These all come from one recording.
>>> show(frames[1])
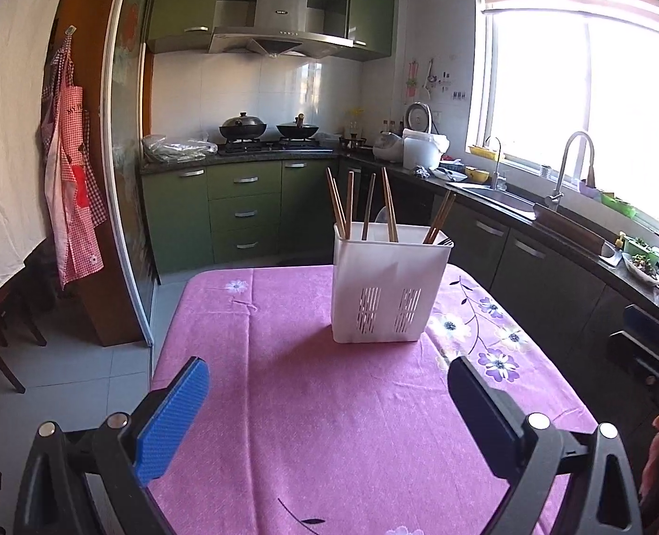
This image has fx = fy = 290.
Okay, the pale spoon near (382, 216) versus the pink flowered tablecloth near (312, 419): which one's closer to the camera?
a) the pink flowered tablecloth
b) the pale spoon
a
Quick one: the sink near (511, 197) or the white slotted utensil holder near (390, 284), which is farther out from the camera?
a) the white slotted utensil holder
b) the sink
b
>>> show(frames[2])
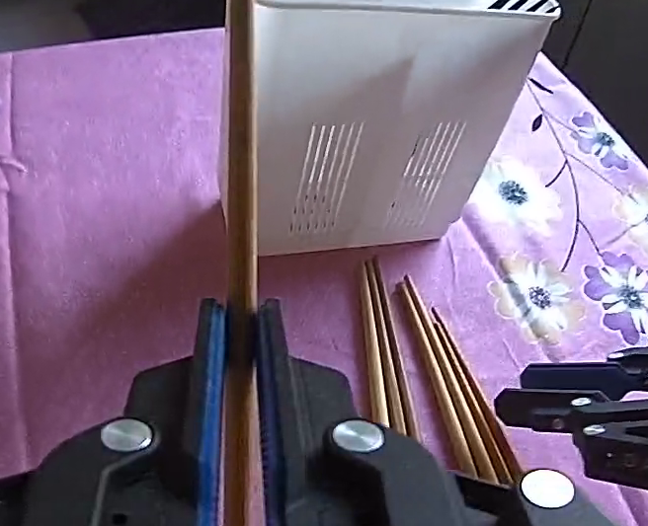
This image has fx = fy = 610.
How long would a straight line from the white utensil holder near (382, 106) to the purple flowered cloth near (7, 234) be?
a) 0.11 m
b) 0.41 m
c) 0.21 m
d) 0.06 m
c
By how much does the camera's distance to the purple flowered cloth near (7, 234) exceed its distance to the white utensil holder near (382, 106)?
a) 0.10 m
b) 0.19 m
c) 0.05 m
c
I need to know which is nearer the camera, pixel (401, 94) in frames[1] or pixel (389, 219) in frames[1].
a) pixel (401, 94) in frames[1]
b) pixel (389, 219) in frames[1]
b
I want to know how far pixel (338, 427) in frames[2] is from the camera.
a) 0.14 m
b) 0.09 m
b
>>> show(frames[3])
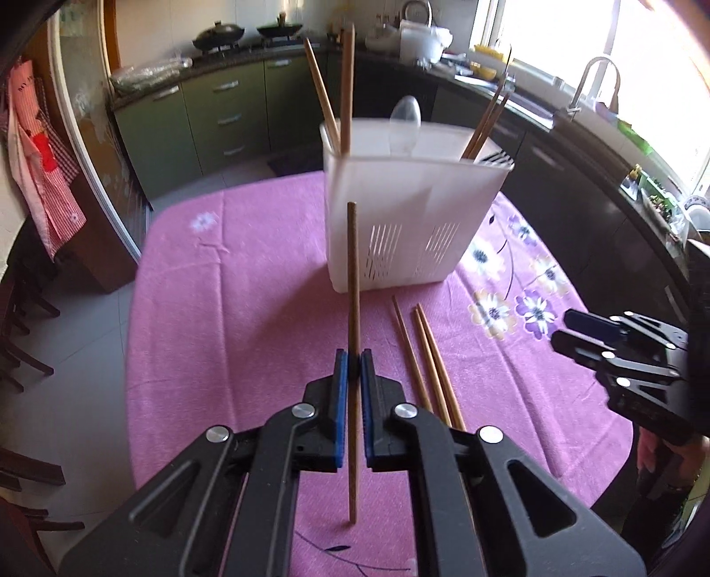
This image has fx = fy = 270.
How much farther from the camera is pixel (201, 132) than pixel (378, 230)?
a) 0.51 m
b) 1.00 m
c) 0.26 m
b
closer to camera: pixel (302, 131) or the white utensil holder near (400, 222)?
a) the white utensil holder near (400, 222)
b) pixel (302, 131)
a
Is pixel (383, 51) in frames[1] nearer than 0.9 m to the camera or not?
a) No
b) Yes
a
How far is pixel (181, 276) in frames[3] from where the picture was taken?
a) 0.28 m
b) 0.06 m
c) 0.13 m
a
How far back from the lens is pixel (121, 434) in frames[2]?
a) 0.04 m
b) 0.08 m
b
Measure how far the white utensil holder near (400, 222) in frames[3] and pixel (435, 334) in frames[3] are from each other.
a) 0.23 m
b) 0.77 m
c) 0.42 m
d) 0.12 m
d
